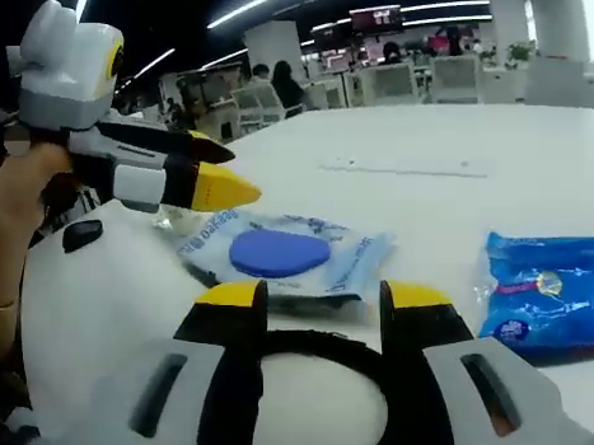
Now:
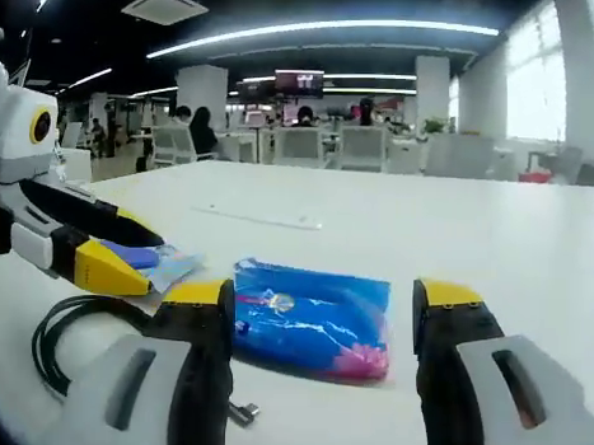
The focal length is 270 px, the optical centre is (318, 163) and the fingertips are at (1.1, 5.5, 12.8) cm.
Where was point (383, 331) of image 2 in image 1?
out of view
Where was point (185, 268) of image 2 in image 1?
[378, 255]
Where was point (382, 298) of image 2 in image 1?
out of view
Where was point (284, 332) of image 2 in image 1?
[561, 320]
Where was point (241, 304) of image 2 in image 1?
[504, 299]
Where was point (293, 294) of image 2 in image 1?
[552, 269]
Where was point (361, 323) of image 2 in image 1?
out of view
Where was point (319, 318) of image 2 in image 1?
[586, 291]
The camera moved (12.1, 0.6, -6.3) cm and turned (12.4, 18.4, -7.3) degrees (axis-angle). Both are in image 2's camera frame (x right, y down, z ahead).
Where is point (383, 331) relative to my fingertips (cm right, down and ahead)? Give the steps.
In image 1: out of view, so can't triangulate
Depth by eye ≈ 15.7 cm
Right of the camera ≈ 4.4 cm
Down from the camera ≈ 11.7 cm
Offset = (right, down, depth) - fingertips = (4.4, 11.7, 15.7) - (1.1, 5.5, 12.8) = (3.3, 6.2, 2.9) cm
Between the fingers? no
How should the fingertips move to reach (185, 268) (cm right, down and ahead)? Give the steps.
In image 1: (378, 255)
Lens distortion: too large to triangulate
Depth by eye ≈ 26.2 cm
Right of the camera ≈ -15.2 cm
Down from the camera ≈ 12.0 cm
Offset = (right, down, depth) - fingertips = (-15.2, 12.0, 26.2) - (1.1, 5.5, 12.8) = (-16.3, 6.5, 13.4) cm
Between the fingers? no
